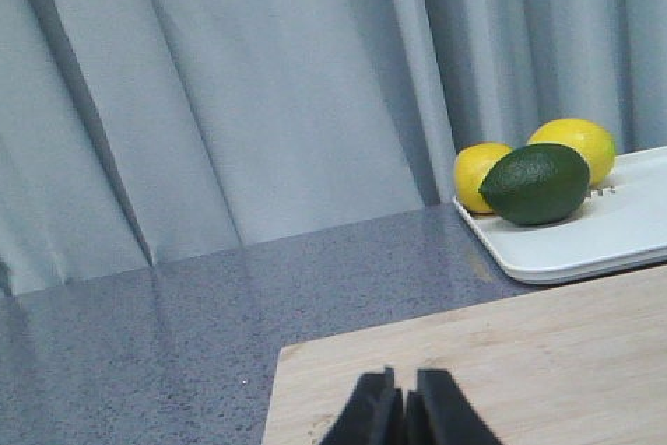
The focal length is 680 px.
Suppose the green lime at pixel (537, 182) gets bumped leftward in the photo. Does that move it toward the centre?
Yes.

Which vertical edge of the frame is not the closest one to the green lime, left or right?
Left.

